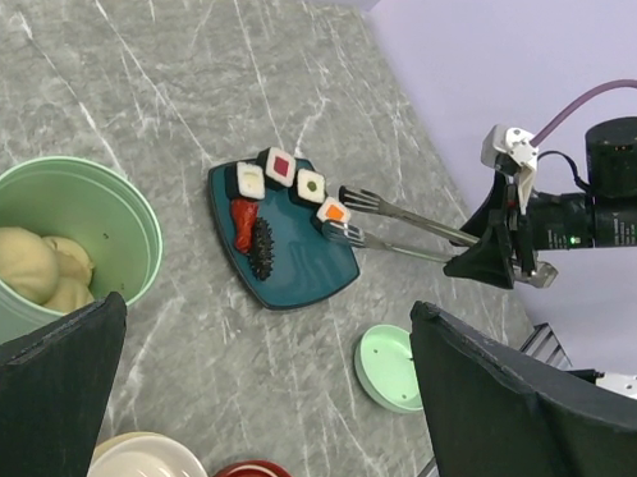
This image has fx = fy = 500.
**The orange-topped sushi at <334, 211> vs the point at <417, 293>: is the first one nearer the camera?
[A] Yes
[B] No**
[A] Yes

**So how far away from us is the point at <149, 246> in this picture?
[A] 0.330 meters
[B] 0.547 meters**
[A] 0.330 meters

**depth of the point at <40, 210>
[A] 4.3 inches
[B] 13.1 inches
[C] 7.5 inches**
[B] 13.1 inches

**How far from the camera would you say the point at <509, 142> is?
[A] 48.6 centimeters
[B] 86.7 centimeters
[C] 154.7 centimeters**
[A] 48.6 centimeters

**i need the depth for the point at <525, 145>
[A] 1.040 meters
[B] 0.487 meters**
[B] 0.487 meters

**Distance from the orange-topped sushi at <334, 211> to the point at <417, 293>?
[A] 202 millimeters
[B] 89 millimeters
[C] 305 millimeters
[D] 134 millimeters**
[A] 202 millimeters

